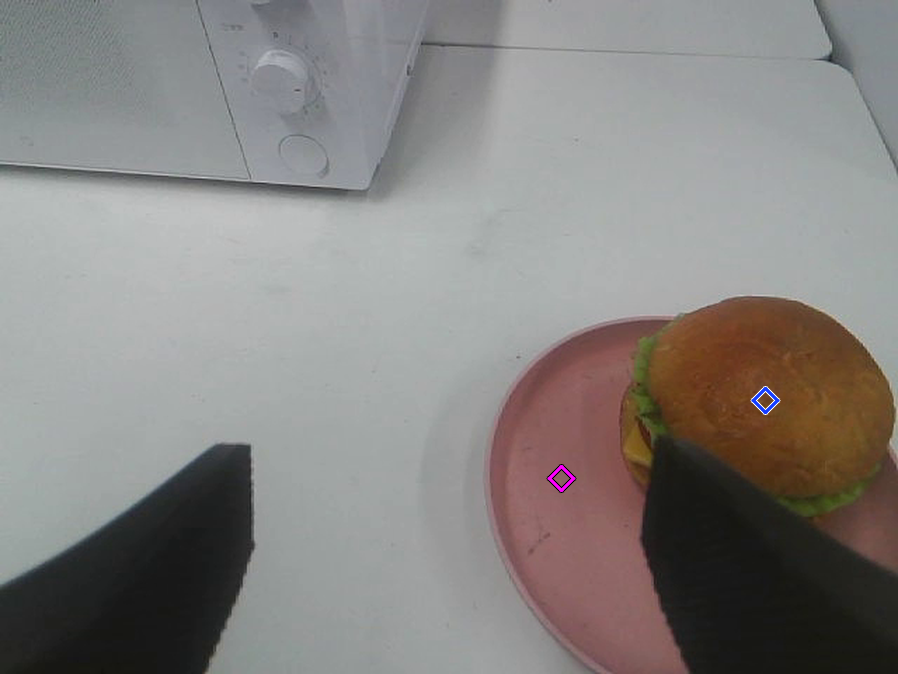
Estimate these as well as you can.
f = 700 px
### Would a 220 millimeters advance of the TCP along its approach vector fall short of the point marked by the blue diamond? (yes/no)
no

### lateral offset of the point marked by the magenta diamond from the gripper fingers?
Maybe 66 millimeters to the right.

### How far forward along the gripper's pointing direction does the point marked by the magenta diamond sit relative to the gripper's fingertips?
Still 225 millimeters.

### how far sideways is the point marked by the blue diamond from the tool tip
About 141 millimeters to the right.

